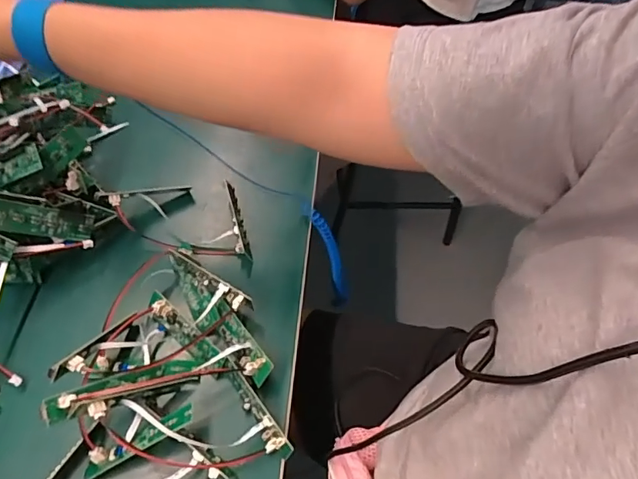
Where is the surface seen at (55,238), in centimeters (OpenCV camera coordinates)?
(-21.0, -0.1, 37.2)

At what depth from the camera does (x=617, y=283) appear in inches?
9.24

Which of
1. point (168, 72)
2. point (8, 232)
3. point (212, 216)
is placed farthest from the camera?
point (212, 216)

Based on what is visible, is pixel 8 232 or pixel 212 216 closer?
pixel 8 232

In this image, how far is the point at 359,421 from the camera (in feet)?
1.57

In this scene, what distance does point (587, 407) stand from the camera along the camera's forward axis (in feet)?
0.74

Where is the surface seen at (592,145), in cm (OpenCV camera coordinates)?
(13.3, -4.5, 23.5)

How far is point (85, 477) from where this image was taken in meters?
0.31

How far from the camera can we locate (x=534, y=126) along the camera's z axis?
9.45 inches

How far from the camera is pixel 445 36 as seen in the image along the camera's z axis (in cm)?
25.7

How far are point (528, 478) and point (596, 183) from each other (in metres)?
0.15

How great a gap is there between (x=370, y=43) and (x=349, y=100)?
3.4 cm

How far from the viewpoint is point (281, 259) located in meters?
0.44

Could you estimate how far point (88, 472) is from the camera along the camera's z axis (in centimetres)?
31.4

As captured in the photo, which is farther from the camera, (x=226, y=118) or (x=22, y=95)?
(x=22, y=95)

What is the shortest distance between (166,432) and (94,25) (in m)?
0.26

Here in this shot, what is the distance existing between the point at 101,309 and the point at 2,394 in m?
0.09

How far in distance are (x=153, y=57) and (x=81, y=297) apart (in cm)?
21.4

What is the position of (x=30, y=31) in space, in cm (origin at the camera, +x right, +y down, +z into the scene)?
(-18.1, -13.0, 29.4)

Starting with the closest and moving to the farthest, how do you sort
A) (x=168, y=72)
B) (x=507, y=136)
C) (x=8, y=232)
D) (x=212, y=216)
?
(x=507, y=136), (x=168, y=72), (x=8, y=232), (x=212, y=216)

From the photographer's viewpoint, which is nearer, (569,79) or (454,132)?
(569,79)

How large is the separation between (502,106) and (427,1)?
0.70 metres

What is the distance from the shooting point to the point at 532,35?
0.761ft
